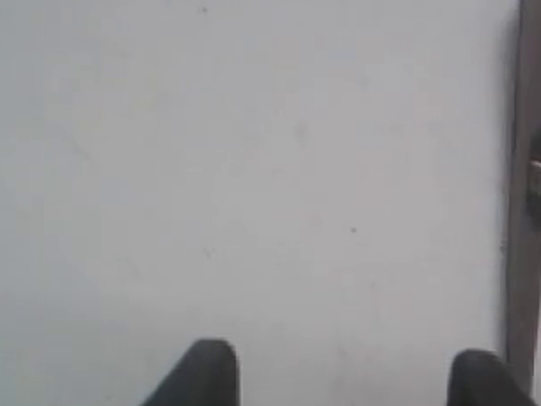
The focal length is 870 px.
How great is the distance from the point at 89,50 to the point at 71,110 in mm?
12

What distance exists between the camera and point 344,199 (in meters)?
0.167

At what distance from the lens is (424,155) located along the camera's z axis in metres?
0.165

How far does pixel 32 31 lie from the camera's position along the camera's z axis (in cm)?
16.4

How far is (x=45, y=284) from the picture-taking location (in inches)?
6.74

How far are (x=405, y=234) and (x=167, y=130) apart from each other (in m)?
0.049

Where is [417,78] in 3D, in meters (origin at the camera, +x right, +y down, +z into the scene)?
(0.028, -0.023, 0.163)

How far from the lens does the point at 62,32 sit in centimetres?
16.4

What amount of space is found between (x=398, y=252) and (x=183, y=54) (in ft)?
0.180

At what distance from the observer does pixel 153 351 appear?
17.2cm

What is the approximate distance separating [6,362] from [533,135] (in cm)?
11.0

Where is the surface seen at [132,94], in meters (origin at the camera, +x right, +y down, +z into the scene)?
(-0.025, -0.020, 0.166)

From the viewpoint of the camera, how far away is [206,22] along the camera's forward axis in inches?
6.42

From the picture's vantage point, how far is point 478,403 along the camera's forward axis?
0.342ft

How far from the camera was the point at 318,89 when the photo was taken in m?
0.164

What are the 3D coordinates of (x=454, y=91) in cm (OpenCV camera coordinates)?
(3.5, -2.1, 16.3)

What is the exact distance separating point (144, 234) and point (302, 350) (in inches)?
1.48

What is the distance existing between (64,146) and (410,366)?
78 millimetres
